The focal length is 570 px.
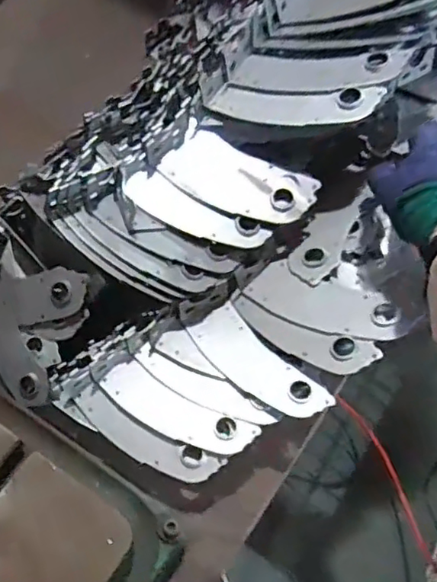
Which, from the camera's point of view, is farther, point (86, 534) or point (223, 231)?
point (223, 231)

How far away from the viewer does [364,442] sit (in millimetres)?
1342

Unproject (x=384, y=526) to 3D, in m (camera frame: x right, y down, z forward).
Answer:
(0.370, 0.534, 1.308)

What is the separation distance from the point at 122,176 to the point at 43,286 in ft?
0.483

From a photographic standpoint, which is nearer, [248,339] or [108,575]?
[108,575]

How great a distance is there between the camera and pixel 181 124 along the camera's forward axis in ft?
2.195

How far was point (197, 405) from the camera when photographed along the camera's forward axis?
607mm

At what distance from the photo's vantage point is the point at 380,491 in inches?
52.04

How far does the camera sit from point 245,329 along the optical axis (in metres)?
0.646

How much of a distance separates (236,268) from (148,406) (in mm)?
179

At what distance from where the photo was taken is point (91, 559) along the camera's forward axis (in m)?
0.509

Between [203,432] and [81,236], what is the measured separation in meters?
0.249

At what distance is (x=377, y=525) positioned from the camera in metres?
1.308

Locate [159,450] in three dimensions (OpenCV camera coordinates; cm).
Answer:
(-6.3, 17.0, 59.0)

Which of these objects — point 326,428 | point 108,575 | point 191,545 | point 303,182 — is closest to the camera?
point 108,575

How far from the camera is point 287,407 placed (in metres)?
0.594

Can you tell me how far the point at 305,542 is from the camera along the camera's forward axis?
1.286 metres

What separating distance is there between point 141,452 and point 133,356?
0.108 meters

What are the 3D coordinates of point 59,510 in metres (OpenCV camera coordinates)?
(-0.154, 0.215, 0.524)

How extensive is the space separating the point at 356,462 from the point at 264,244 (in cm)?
85.9

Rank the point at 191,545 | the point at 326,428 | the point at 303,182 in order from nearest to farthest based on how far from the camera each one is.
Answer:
1. the point at 191,545
2. the point at 303,182
3. the point at 326,428

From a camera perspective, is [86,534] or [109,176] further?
[109,176]

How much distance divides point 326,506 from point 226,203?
2.981 ft
